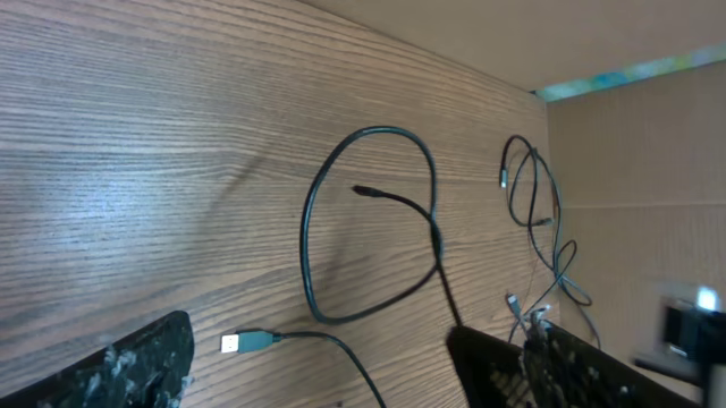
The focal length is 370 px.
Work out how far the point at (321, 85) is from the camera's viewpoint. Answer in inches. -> 14.6 in
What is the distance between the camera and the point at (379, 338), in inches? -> 15.9 in
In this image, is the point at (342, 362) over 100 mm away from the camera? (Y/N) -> Y
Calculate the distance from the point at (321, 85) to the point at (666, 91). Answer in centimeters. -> 58.9 cm
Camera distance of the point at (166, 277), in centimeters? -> 26.8 cm
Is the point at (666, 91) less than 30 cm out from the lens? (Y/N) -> N
